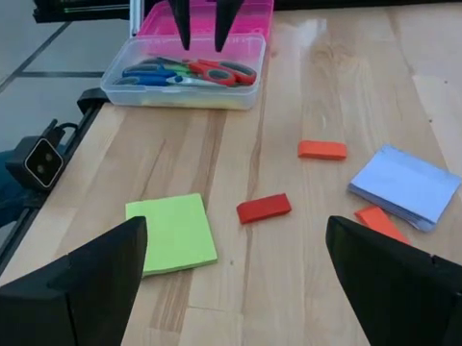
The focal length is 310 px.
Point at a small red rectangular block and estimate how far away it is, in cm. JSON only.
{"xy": [269, 207], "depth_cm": 29.9}
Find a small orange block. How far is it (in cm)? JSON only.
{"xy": [327, 150], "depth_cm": 33.4}
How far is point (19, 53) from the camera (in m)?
2.420
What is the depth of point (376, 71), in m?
0.421
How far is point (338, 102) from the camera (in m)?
0.391
